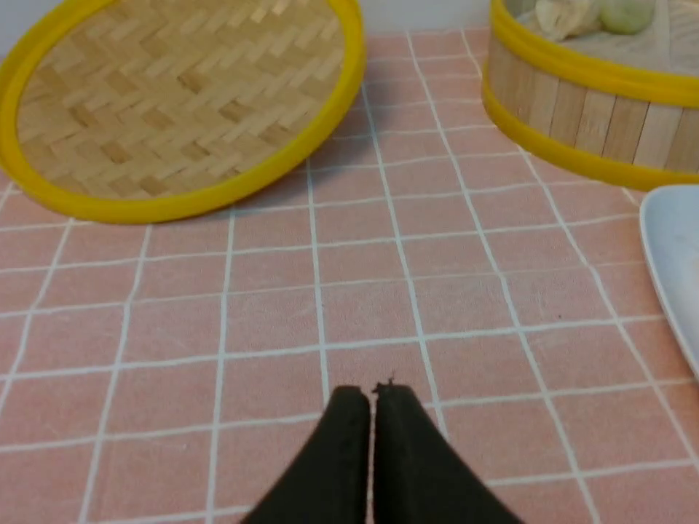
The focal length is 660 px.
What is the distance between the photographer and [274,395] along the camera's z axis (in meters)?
0.29

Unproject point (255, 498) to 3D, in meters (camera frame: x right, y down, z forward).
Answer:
(-0.036, 0.090, 0.250)

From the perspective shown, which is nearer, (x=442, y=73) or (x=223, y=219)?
(x=223, y=219)

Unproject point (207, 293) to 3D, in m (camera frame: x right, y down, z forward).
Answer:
(-0.073, 0.016, 0.336)

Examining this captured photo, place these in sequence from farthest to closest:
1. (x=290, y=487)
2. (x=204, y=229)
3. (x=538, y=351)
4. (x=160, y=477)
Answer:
(x=204, y=229) > (x=538, y=351) > (x=160, y=477) > (x=290, y=487)

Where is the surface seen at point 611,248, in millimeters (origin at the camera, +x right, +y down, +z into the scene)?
(142, -7, 356)

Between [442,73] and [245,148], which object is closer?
[245,148]

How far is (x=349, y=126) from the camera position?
46.2cm

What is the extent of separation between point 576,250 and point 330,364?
0.15 m

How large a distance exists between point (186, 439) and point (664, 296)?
21.9 centimetres

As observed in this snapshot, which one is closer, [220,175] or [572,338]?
[572,338]

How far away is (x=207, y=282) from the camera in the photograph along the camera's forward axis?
342 millimetres

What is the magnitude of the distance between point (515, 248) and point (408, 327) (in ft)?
0.28

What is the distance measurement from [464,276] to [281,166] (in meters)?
0.12

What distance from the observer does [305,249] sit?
1.186 ft

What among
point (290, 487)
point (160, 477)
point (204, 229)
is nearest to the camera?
point (290, 487)

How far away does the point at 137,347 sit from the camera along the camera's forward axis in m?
0.31

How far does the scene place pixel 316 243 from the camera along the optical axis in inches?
14.40

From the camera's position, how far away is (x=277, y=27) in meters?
0.46

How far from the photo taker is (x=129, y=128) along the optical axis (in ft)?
1.40

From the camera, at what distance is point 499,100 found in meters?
0.45

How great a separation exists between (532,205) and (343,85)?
0.14 metres

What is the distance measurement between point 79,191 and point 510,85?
277 millimetres
